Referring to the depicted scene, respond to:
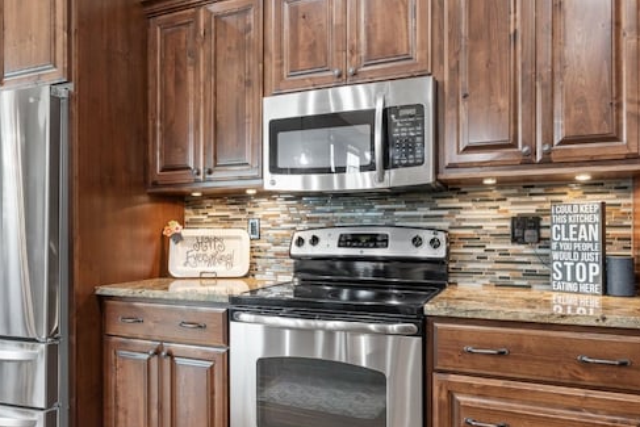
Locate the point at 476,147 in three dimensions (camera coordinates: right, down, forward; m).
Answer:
(0.62, -0.26, 1.96)

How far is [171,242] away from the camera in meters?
2.67

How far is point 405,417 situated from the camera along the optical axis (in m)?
1.69

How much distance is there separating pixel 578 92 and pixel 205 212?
1938 millimetres

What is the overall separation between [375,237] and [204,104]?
1072mm

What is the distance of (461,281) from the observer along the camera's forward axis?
227cm

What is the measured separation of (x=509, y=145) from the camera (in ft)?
6.27

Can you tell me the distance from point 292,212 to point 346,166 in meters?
0.57

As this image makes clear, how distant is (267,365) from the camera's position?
1.92 metres

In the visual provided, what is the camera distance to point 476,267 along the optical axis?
2.24 m

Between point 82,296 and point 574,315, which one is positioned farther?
point 82,296

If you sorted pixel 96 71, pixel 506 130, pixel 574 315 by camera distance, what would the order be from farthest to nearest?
pixel 96 71
pixel 506 130
pixel 574 315

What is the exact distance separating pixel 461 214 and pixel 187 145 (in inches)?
55.1

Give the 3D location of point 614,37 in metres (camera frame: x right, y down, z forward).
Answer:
(1.05, -0.62, 1.78)

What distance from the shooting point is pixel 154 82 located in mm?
2571

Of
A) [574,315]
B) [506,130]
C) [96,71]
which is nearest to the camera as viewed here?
[574,315]

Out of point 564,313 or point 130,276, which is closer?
point 564,313

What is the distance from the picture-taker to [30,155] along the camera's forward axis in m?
2.15

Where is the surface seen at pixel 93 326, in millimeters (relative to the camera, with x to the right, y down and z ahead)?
(-1055, 528, 2225)

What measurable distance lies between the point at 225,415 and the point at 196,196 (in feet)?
4.29

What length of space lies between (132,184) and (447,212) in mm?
1583

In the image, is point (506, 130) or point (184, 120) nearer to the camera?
point (506, 130)

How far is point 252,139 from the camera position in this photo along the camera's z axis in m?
2.34
